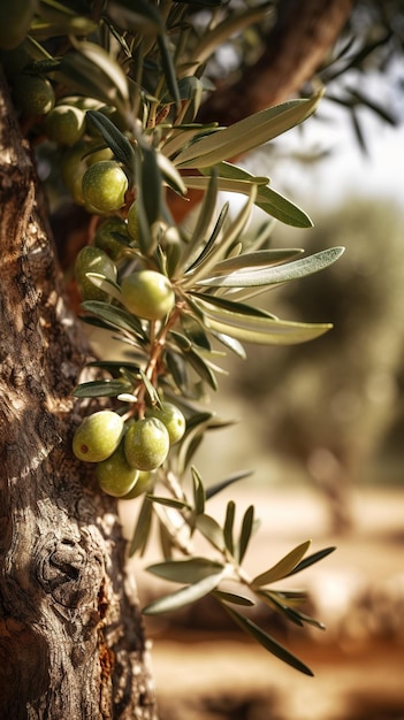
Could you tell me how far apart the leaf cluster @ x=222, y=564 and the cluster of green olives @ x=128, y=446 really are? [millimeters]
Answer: About 95 mm.
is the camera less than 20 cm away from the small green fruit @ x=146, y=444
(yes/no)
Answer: No.
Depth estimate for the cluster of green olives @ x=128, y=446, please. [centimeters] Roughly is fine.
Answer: About 40 cm.
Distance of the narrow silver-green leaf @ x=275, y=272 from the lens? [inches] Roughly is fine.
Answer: About 16 in.
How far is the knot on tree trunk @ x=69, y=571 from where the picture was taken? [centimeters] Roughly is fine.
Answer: About 41 cm.
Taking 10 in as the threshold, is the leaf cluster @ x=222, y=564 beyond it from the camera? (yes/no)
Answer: Yes.
